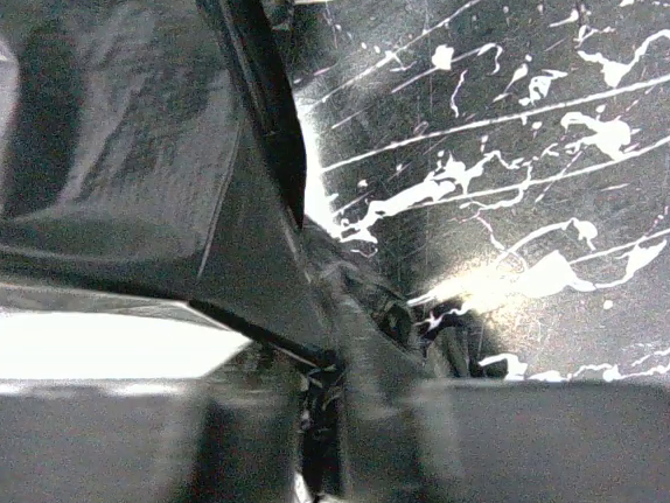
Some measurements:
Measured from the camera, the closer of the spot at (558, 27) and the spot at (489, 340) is the spot at (558, 27).
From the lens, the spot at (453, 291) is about 16.4 cm away.
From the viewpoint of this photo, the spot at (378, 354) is 9.4 cm away.
